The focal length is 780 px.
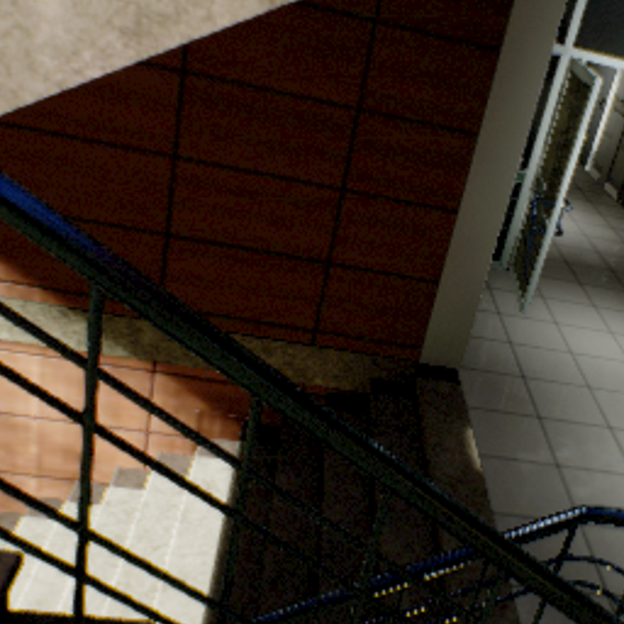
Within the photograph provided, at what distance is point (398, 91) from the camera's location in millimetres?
4535

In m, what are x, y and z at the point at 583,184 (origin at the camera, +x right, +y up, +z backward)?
(3.91, 1.83, -10.67)

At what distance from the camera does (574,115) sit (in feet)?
19.3

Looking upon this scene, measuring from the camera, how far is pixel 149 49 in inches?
74.6

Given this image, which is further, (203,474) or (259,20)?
(203,474)

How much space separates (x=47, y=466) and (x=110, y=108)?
104 inches

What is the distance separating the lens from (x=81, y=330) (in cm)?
531

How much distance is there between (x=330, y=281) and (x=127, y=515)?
205 cm

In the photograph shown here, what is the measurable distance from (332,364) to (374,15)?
7.40 ft

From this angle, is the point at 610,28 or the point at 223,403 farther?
the point at 610,28

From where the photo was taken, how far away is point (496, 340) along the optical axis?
5820mm

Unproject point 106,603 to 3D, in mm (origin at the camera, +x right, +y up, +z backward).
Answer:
(-1095, -1610, -4553)

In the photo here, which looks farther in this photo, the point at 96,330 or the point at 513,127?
the point at 513,127

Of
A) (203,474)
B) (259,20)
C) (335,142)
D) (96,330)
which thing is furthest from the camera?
(203,474)

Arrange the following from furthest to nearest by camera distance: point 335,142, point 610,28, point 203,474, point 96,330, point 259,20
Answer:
point 610,28
point 203,474
point 335,142
point 259,20
point 96,330

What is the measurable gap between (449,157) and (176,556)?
285 cm

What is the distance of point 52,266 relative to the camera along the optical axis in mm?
5146

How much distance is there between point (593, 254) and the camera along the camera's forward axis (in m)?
8.00

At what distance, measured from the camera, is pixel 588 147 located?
37.8 ft

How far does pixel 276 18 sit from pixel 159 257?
5.37ft

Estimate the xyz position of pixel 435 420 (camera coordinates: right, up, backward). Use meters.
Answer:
(0.78, -0.66, -4.72)

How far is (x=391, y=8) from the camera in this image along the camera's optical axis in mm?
4334

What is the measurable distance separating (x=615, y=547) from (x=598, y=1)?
4.40m
